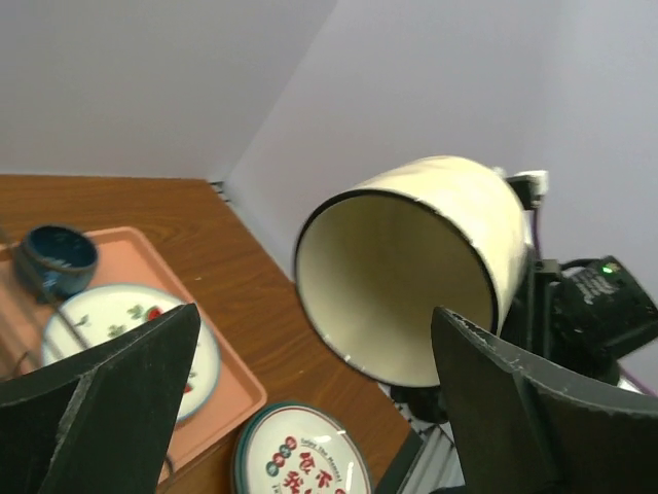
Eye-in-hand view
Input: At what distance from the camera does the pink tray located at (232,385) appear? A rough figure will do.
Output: 56 centimeters
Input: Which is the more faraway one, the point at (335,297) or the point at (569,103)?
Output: the point at (569,103)
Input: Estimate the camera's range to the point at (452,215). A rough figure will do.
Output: 16 centimeters
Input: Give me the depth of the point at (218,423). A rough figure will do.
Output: 50 centimeters
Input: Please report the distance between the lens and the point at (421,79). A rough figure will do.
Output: 74 centimeters
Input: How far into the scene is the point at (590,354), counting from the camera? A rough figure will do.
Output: 28 centimeters
